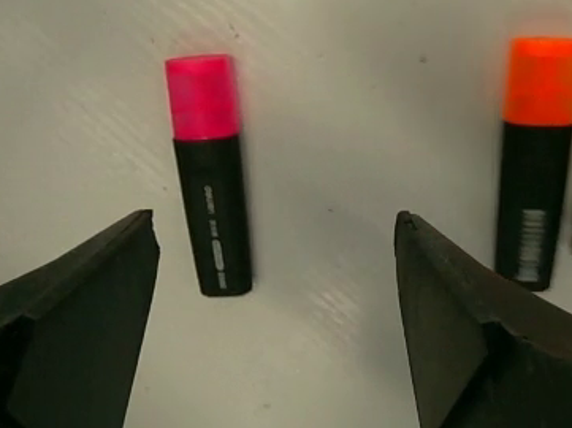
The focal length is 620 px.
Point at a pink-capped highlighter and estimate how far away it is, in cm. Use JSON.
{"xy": [200, 81], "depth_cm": 24.4}
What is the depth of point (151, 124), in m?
0.27
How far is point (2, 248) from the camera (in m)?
0.29
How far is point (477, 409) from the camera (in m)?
0.08
